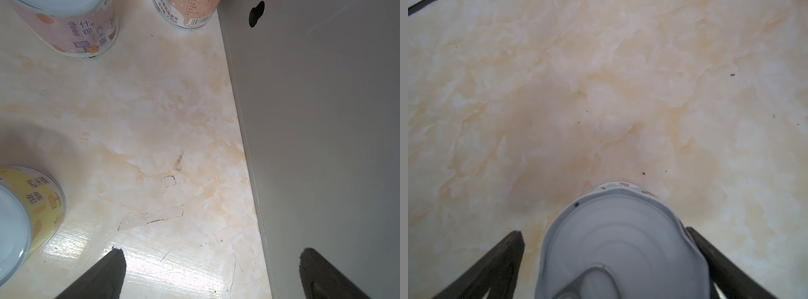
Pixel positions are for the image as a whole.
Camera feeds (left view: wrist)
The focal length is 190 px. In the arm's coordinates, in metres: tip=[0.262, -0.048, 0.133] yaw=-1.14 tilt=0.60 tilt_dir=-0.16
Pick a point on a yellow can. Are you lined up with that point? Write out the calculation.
Yellow can: at (39, 198)
Spot straight below the gripper: (169, 205)
Offset right in the image ≈ -0.101 m
Offset up in the image ≈ 0.022 m
Image right, in the arm's axes = (cos(yaw), sin(yaw)) = (cos(-1.14), sin(-1.14)) = (0.418, -0.909)
Image up, in the arm's axes = (-sin(yaw), cos(yaw)) = (0.909, 0.418)
Move = offset right * image right + offset up * image up = -0.101 * (0.418, -0.909) + 0.022 * (0.909, 0.418) = (-0.022, 0.101) m
Goal = tip + move = (0.262, -0.048) + (-0.022, 0.101) = (0.240, 0.053) m
Distance to move = sqrt((-0.022)^2 + 0.101^2) = 0.103 m
Lined up (within 0.02 m)? 0.103 >= 0.02, so no
